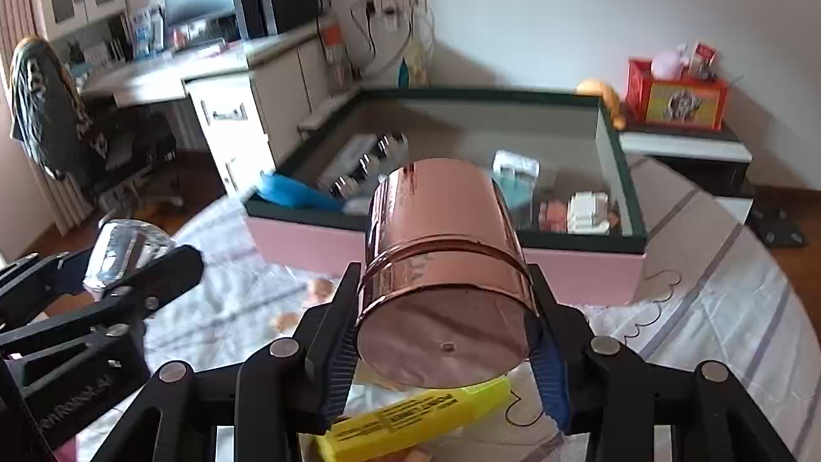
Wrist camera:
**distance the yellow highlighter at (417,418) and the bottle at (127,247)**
16.6 centimetres

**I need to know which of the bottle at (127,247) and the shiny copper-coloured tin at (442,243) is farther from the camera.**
The bottle

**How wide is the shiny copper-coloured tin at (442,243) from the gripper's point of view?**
4.1 centimetres

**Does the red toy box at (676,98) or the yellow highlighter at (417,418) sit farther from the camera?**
The red toy box

